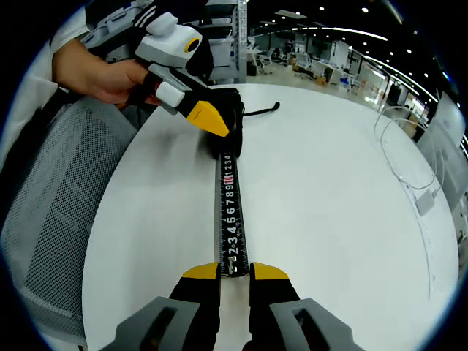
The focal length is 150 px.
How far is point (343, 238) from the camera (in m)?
0.142
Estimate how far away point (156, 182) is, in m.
0.192
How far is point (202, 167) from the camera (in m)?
0.208
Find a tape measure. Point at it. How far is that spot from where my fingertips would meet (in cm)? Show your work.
Where the fingertips would meet: pixel (241, 256), depth: about 12.5 cm
Tape measure: pixel (231, 235), depth: about 12.3 cm
Forward = object depth - fingertip depth = 12.3 - 12.5 = -0.2 cm
Right of the fingertips: about -0.8 cm
Down from the fingertips: about -2.1 cm
Total distance = sqrt(forward^2 + right^2 + down^2) = sqrt((-0.2)^2 + (-0.8)^2 + (-2.1)^2) = 2.3 cm
